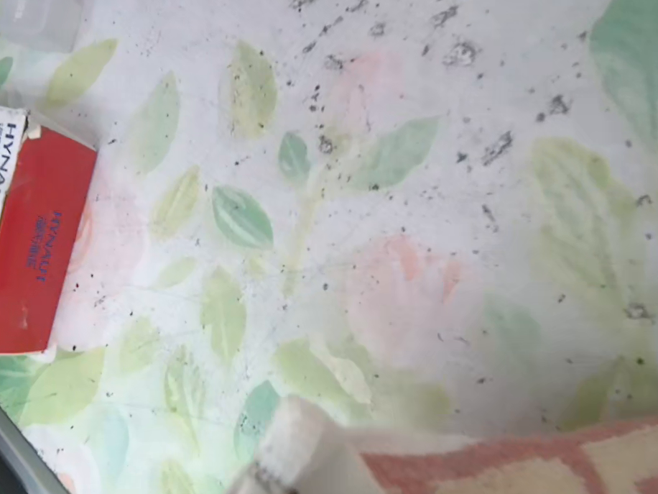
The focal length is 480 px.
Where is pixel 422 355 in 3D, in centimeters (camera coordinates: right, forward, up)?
(3.1, 17.9, -3.7)

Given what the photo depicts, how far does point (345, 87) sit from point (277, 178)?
0.142 ft

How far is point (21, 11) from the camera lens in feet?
0.77

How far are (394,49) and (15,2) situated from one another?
199 mm

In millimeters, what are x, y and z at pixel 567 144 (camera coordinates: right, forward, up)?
(75, 178, 30)

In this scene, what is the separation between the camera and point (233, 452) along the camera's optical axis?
19.1 cm

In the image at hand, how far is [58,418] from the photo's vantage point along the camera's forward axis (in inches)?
8.58

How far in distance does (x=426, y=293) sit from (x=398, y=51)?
8.8 centimetres

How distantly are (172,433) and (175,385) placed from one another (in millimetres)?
19

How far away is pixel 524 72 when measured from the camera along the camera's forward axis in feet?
0.61

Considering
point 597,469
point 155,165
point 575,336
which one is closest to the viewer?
point 597,469

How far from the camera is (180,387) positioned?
202 millimetres

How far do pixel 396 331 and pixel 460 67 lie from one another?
93 mm

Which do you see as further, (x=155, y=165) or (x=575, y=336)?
(x=155, y=165)

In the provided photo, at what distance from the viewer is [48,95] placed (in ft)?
0.82

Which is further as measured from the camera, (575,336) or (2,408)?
(2,408)

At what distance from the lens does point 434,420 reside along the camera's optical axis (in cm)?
17.4

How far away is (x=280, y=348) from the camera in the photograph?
0.19 metres

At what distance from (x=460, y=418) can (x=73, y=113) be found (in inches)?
9.09

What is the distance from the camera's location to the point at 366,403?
18.1 cm

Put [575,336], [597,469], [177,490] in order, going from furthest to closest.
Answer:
1. [177,490]
2. [575,336]
3. [597,469]

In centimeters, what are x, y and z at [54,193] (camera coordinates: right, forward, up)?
(-13.1, 21.0, 2.3)

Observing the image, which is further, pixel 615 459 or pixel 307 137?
pixel 307 137
